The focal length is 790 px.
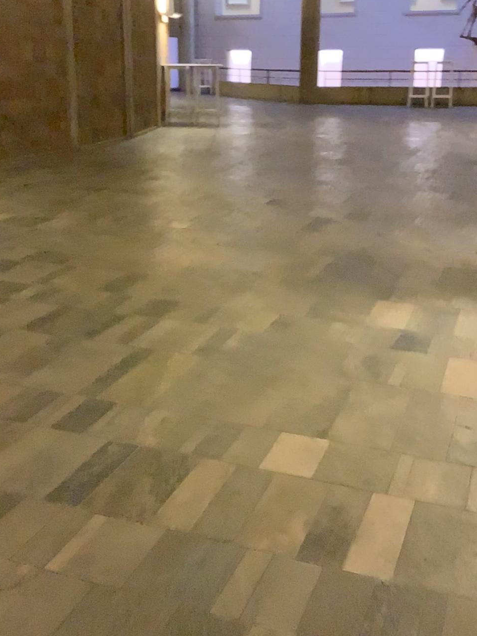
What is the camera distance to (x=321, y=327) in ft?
13.8

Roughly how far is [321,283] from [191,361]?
1333 millimetres

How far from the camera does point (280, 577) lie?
231 cm

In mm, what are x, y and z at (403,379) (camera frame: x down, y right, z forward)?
(276, 741, 3606)

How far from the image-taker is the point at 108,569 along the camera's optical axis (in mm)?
2330

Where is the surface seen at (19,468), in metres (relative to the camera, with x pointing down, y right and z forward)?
(0.53, -0.77, 2.85)

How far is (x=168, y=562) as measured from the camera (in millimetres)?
2366

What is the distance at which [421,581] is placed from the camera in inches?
90.1

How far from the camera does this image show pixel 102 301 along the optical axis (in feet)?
14.9

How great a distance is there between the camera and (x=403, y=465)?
290 centimetres

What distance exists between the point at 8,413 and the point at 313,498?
1.34 m

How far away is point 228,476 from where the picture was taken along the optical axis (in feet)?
9.28

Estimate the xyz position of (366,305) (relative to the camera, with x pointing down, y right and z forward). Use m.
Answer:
(-0.07, 0.72, 4.50)

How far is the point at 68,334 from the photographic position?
4086 mm
